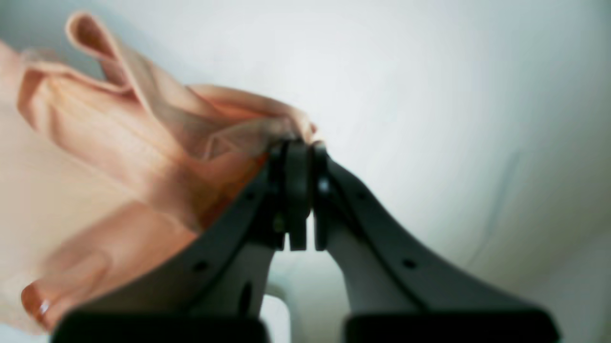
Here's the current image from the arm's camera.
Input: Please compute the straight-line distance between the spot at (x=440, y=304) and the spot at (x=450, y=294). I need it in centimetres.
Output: 0.4
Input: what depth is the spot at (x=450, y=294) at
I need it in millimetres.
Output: 50
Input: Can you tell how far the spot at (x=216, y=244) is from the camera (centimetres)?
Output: 6.5
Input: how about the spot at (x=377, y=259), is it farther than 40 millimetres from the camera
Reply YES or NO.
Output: YES
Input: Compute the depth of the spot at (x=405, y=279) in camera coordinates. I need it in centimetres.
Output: 5.4
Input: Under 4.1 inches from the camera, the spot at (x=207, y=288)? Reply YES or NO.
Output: YES
